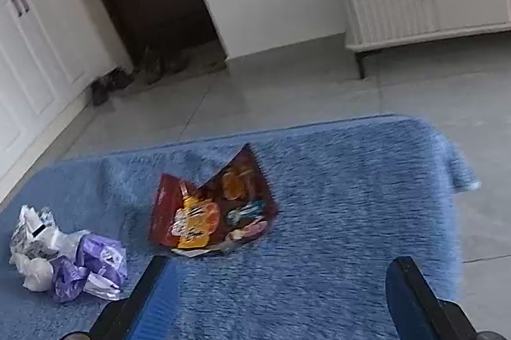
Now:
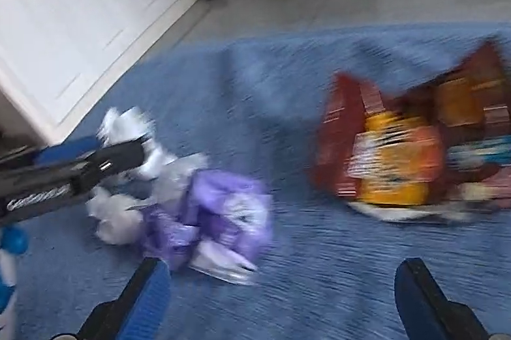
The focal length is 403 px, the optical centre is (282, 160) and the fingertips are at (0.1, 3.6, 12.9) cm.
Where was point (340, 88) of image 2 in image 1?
[164, 185]
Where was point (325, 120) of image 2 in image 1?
[156, 204]
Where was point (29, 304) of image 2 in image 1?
out of view
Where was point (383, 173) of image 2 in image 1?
[188, 231]
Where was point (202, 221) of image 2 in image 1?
[88, 263]
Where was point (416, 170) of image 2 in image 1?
[205, 228]
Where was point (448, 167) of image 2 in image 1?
[225, 223]
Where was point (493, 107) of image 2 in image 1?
[248, 186]
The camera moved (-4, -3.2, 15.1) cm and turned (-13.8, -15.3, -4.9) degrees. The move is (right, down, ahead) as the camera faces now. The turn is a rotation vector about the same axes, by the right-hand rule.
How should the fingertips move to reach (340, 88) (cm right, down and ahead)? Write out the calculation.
Same point in image 1: (164, 185)
Lens distortion: too large to triangulate
Depth ≈ 22.3 cm
Right of the camera = (x − centre x) × depth ÷ focal length = (340 − 282) × 22.3 ÷ 403 = 3.2 cm
Down from the camera = (y − centre y) × depth ÷ focal length = (88 − 160) × 22.3 ÷ 403 = -4.0 cm
Offset = (right, down, depth) − fingertips = (3.2, -4.0, 22.3) − (0.1, 3.6, 12.9) = (3.1, -7.6, 9.4) cm
Between the fingers? no
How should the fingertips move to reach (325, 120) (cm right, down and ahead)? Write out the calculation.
Same point in image 1: (156, 204)
Lens distortion: too large to triangulate
Depth ≈ 21.7 cm
Right of the camera = (x − centre x) × depth ÷ focal length = (325 − 282) × 21.7 ÷ 403 = 2.3 cm
Down from the camera = (y − centre y) × depth ÷ focal length = (120 − 160) × 21.7 ÷ 403 = -2.2 cm
Offset = (right, down, depth) − fingertips = (2.3, -2.2, 21.7) − (0.1, 3.6, 12.9) = (2.2, -5.8, 8.8) cm
Between the fingers? no
